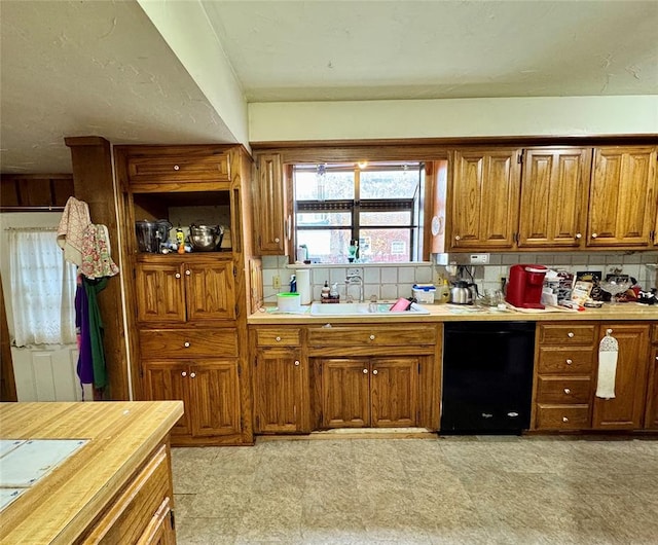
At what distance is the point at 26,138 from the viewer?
1779mm

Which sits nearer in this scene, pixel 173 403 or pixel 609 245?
pixel 173 403

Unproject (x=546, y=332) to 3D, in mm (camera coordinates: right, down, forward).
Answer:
(1572, 435, 2170)

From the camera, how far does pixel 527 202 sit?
2.32 metres

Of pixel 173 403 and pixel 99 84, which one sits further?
pixel 99 84

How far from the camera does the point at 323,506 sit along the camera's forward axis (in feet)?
5.52

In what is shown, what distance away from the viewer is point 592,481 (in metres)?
1.83

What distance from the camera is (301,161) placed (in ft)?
7.70

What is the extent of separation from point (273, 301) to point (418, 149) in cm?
174

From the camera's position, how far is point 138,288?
2.08m

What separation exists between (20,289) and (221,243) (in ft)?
5.84

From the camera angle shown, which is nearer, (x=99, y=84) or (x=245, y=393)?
(x=99, y=84)

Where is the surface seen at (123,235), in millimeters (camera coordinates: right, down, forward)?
(-1387, -247, 2029)

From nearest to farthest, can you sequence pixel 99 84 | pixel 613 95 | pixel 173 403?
pixel 173 403
pixel 99 84
pixel 613 95

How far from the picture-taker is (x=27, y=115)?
1.49m

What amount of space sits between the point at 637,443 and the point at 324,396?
7.56ft

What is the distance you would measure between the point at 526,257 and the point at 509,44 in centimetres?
169

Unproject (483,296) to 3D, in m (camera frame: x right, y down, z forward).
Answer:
(1.31, 0.20, 2.54)

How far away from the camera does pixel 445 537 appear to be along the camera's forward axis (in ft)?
4.91

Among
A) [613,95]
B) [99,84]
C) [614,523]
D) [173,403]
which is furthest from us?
[613,95]

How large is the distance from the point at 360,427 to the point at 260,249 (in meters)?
1.57

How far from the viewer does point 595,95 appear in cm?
217

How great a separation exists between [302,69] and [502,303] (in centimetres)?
223
